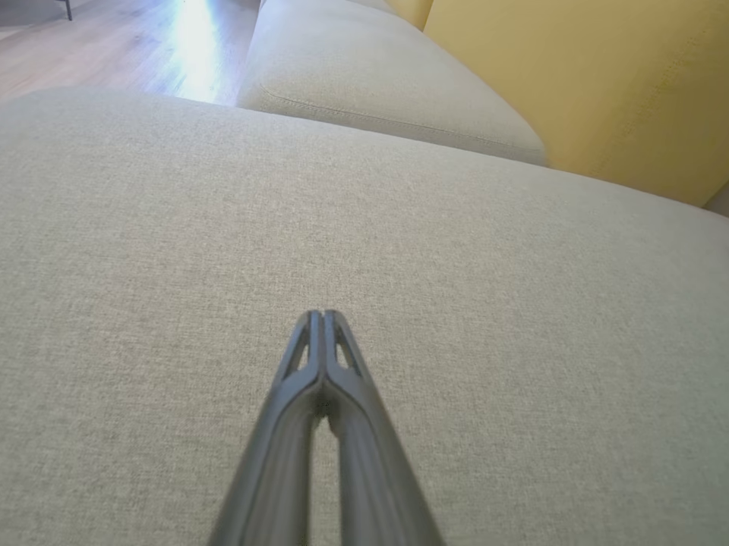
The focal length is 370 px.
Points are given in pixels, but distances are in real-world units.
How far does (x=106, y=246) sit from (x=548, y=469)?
10.25 inches

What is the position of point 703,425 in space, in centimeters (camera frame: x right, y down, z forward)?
(20.2, 9.1, 23.2)

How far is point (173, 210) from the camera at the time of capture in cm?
23.0

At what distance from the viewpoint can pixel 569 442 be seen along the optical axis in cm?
19.6

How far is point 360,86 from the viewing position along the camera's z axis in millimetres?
628

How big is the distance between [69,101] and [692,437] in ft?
1.797

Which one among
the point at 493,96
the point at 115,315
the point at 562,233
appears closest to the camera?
the point at 115,315

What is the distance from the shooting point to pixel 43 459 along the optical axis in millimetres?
121

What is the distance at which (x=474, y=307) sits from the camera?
0.240 metres

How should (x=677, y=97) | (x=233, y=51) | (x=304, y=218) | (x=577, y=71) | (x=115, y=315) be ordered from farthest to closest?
1. (x=233, y=51)
2. (x=577, y=71)
3. (x=677, y=97)
4. (x=304, y=218)
5. (x=115, y=315)

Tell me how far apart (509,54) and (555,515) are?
1.031m

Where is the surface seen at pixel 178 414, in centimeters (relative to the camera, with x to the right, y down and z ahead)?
(-7.9, 6.0, 14.7)

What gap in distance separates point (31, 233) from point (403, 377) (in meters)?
0.223

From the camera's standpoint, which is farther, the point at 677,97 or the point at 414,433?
the point at 677,97

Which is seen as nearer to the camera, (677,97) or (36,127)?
(36,127)

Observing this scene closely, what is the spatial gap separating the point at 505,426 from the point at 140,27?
2361mm

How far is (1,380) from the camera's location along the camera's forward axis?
5.24 inches

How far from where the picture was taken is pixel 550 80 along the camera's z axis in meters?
0.797

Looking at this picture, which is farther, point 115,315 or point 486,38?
point 486,38

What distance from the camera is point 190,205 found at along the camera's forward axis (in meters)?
0.238

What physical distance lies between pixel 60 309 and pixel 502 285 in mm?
260

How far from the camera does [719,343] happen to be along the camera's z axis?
11.45 inches

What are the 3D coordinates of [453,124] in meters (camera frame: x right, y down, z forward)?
(0.148, -0.250, 0.654)
